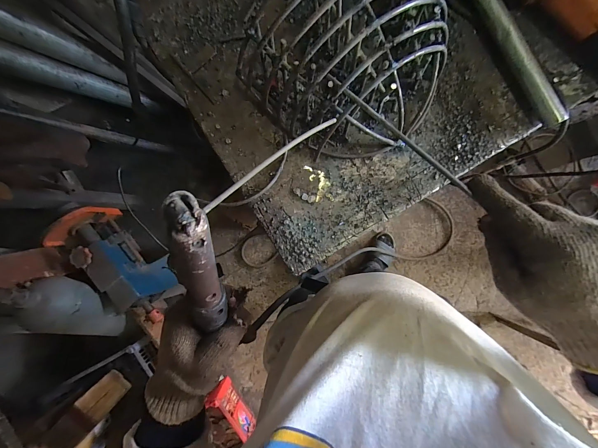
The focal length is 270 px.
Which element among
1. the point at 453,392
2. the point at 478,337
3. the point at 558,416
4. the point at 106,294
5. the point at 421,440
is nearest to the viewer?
the point at 421,440

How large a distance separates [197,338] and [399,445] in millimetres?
199

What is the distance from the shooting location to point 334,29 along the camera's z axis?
24.5 cm

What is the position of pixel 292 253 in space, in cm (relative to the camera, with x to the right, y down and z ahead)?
(-0.8, 3.9, 35.3)

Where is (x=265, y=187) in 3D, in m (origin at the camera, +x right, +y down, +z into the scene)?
(-0.044, -0.048, 0.355)

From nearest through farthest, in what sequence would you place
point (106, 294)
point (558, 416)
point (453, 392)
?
1. point (453, 392)
2. point (558, 416)
3. point (106, 294)

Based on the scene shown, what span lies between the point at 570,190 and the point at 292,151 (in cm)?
139.7

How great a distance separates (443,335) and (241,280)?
1.126 m

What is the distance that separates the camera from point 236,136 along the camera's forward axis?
35.9 centimetres

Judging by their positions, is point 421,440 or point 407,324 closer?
point 421,440

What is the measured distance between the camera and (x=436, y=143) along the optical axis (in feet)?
1.144

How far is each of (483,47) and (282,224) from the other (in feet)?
1.116

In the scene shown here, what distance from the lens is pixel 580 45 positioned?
0.326 m

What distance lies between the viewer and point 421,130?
351mm

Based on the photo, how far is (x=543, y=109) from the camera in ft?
1.056

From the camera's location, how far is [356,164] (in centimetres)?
35.4

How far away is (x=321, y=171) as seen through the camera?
355 millimetres

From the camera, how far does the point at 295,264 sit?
1.158ft

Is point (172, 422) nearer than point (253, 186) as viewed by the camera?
Yes

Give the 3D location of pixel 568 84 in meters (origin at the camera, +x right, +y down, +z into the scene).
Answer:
(0.334, -0.173, 0.336)

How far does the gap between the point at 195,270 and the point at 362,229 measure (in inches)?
8.64

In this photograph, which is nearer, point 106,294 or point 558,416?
point 558,416

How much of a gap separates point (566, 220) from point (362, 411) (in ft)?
0.687
